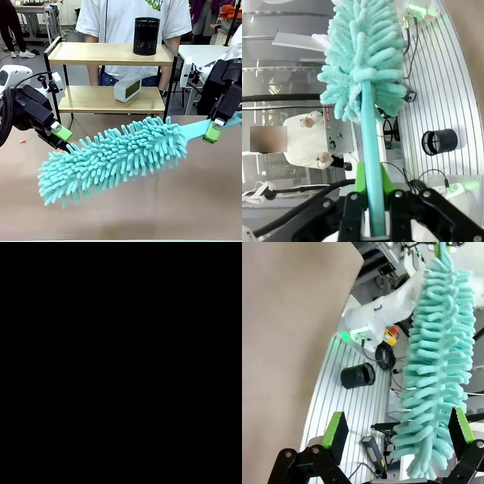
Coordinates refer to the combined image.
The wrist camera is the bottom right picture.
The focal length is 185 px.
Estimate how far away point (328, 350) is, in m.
0.63
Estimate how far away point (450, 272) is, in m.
0.22
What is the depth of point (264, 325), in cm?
29.4
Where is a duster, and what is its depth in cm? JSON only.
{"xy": [438, 356], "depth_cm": 18.5}
